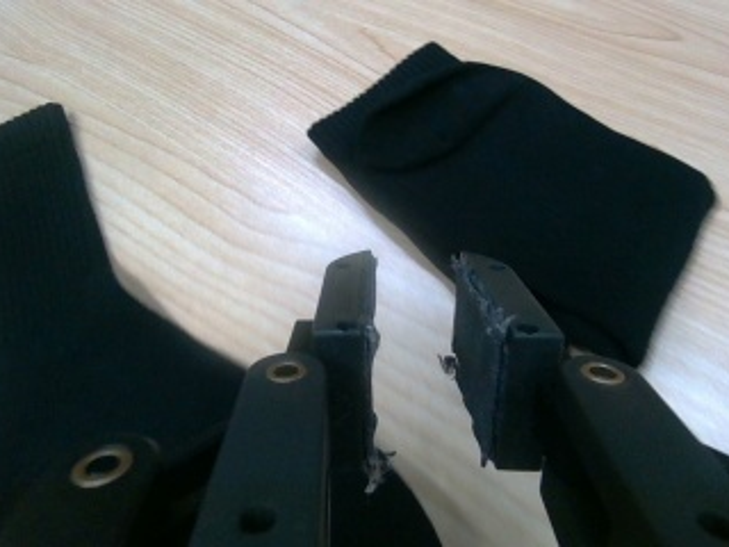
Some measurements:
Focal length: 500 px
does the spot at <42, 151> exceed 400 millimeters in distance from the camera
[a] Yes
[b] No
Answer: b
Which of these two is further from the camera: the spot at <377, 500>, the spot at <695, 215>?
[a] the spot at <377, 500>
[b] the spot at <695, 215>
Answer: b
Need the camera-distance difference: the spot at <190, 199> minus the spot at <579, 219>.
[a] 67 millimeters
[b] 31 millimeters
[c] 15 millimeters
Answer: b
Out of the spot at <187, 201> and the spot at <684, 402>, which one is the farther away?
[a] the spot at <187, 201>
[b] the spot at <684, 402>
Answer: a
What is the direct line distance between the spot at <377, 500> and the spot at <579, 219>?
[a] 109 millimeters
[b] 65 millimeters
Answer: a
